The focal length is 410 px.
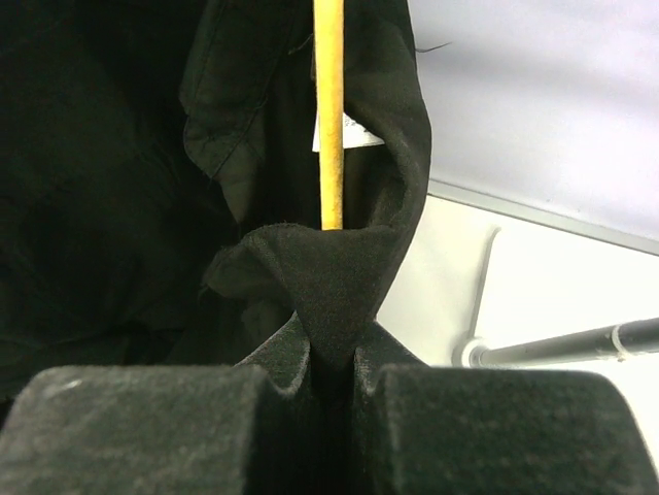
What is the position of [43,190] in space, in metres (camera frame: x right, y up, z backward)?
(-0.144, 0.031, -0.196)

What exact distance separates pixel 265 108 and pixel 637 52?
0.373 metres

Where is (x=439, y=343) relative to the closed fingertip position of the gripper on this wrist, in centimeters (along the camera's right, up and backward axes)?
(13.5, -10.2, -37.5)

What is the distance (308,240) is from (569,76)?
42.2 centimetres

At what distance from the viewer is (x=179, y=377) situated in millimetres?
34

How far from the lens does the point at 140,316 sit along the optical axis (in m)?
0.355

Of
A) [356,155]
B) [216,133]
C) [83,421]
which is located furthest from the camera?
[216,133]

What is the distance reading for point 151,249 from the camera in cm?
28.1

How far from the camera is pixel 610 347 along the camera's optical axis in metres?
0.284

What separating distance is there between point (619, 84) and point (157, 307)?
494mm

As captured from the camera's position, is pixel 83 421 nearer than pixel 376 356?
Yes

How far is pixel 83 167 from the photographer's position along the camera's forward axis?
0.200 metres

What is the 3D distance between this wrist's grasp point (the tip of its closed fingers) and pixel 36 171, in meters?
0.153

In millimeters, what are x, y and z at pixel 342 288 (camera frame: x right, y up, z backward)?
(1, -8, -97)

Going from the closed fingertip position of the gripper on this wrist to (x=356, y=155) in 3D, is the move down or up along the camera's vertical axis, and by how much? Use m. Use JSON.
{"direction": "up", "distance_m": 0.045}

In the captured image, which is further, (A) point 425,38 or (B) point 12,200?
(A) point 425,38

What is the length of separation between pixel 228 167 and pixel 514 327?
0.475m

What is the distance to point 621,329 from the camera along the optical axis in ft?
0.929

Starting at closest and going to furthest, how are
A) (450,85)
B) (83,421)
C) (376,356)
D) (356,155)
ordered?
(83,421), (376,356), (356,155), (450,85)

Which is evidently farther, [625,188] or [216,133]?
[625,188]

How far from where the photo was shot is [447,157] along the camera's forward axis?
0.557m

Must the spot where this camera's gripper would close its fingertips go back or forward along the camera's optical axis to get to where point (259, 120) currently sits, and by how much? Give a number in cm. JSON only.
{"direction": "forward", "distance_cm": 3.5}

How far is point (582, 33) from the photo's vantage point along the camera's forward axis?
360mm

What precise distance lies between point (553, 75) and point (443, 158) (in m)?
0.178

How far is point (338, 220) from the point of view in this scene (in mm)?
119

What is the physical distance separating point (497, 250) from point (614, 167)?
0.560 ft

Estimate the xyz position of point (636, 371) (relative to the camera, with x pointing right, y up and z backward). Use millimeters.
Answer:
(401, -158, -533)
